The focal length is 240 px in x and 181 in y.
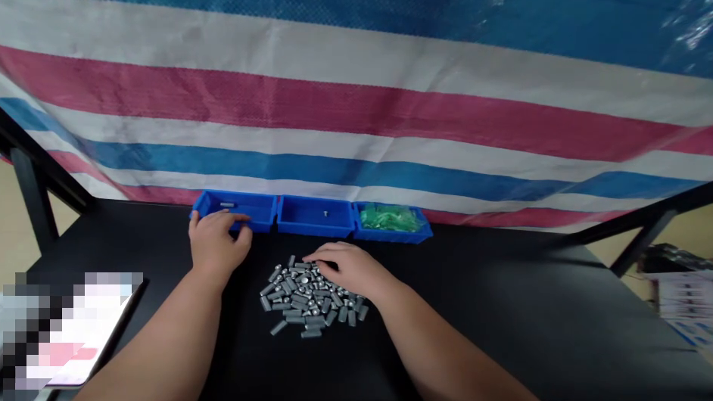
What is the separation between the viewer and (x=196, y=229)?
32.2cm

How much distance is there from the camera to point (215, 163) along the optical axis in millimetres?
356

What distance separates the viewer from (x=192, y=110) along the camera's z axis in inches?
10.46

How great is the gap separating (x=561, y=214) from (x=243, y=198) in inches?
29.73

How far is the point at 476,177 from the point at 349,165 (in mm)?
224

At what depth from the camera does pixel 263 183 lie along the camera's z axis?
0.421 m

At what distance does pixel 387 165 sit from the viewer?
0.427m

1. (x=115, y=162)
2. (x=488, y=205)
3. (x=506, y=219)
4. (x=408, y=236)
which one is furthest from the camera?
(x=506, y=219)

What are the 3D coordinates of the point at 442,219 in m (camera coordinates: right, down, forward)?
(0.187, 0.060, 0.599)

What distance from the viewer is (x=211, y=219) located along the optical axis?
326 mm

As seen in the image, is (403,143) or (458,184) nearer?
(403,143)

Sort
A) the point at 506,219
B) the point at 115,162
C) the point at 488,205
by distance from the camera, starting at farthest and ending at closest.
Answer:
the point at 506,219, the point at 488,205, the point at 115,162

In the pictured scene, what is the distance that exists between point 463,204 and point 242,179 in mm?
449

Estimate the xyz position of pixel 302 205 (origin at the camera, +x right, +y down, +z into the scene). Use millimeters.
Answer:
(-112, 13, 488)

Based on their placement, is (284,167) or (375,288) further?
(284,167)

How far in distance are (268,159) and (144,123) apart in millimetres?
175

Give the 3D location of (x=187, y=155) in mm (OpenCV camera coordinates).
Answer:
(-262, -97, 331)

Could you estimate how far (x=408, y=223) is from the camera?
0.492 metres

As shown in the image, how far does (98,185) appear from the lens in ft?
1.601

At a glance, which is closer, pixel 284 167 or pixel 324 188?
pixel 284 167

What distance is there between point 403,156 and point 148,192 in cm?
48.7

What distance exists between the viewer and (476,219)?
2.079ft

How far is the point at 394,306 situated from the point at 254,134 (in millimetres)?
364
